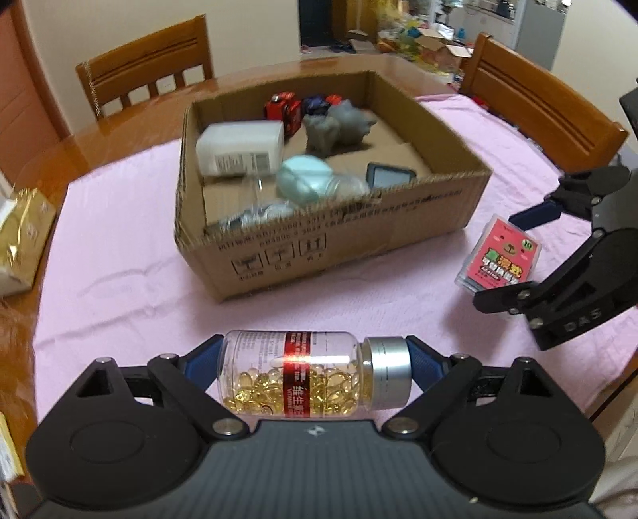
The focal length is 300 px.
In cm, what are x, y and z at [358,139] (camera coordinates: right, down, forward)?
(4.8, -14.5, 30.8)

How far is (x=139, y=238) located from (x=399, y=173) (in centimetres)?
27.5

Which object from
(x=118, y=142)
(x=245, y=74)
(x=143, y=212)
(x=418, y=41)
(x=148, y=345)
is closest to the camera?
(x=148, y=345)

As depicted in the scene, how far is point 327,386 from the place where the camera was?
12.2cm

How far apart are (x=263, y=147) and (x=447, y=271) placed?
0.202 metres

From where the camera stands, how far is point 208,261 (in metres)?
0.185

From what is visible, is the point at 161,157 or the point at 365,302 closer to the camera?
the point at 365,302

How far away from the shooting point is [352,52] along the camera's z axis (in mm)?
2655

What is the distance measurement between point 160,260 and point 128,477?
0.252 metres

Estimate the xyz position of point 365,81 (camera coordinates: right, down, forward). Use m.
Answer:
(0.069, -0.258, 0.348)

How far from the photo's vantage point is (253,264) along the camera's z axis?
0.204 metres

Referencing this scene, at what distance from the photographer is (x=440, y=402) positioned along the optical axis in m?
0.067

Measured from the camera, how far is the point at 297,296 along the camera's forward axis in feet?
0.774

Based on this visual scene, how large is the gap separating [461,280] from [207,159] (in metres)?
0.249

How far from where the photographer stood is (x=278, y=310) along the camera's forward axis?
9.04 inches

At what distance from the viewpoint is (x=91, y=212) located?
298 millimetres

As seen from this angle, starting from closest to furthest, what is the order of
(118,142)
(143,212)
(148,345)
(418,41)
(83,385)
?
(83,385)
(148,345)
(143,212)
(118,142)
(418,41)

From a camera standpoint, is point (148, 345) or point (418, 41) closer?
point (148, 345)

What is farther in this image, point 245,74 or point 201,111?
point 245,74

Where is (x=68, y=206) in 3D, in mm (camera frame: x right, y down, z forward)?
(-357, -89, 310)

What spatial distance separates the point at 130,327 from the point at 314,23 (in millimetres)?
4117

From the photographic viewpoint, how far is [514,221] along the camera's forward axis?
0.719 ft

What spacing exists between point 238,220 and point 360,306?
0.407ft
